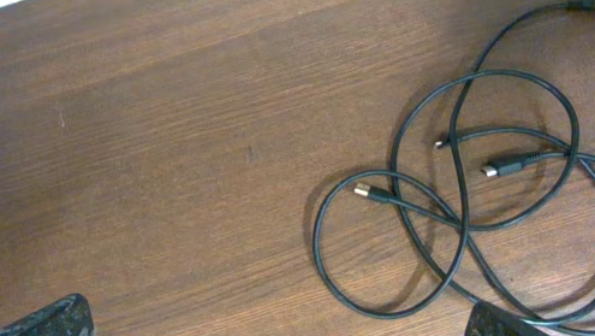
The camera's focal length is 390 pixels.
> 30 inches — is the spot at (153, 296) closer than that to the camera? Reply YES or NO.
YES
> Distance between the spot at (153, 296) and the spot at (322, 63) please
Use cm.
29.2 centimeters
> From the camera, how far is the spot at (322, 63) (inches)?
16.7 inches
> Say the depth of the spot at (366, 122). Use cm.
39.9 centimeters
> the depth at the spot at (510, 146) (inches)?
15.0 inches
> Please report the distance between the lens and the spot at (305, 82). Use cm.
41.8 centimeters
